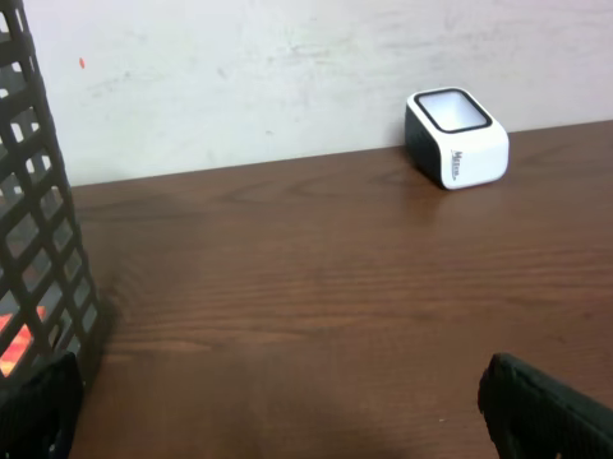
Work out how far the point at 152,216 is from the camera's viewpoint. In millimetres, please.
around 498 millimetres

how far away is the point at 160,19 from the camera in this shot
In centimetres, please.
around 49.6 centimetres

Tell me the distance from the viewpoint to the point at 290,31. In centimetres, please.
around 52.5 centimetres

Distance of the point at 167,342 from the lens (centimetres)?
around 32.4 centimetres

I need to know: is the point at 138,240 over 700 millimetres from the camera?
no

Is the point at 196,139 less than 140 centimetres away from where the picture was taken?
yes

